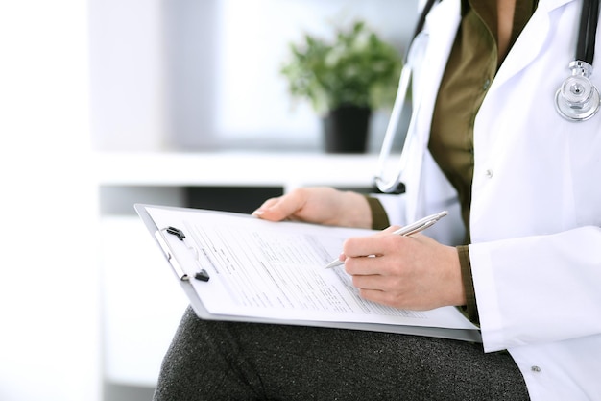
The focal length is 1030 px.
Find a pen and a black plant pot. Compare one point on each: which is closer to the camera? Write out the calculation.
Pen: pixel (405, 231), depth ≈ 99.0 cm
Black plant pot: pixel (347, 129), depth ≈ 192.7 cm
Depths: 99.0 < 192.7
Closer to the camera: pen
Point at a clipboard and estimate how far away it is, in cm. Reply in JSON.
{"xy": [212, 279], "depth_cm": 94.9}
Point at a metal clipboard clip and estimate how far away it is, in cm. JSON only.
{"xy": [171, 254], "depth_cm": 96.9}
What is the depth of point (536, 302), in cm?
97.8
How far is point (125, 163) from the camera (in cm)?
171.9
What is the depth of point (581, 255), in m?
0.969
